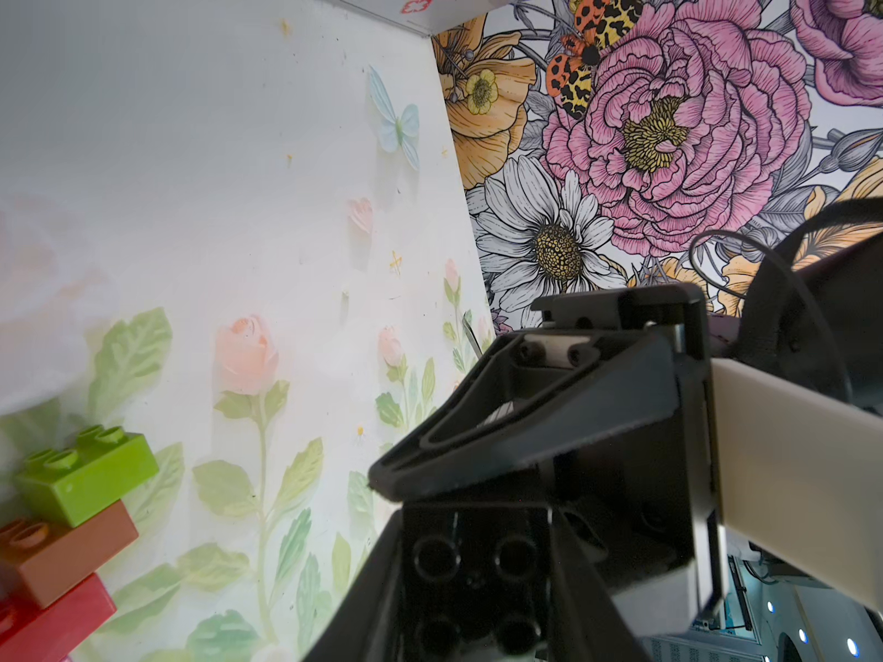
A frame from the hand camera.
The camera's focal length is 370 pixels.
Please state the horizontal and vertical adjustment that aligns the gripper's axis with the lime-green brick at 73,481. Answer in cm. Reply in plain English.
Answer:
It's 15.9cm to the left and 3.0cm down.
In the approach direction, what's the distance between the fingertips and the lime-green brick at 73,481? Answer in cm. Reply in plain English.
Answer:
Around 4.1cm forward.
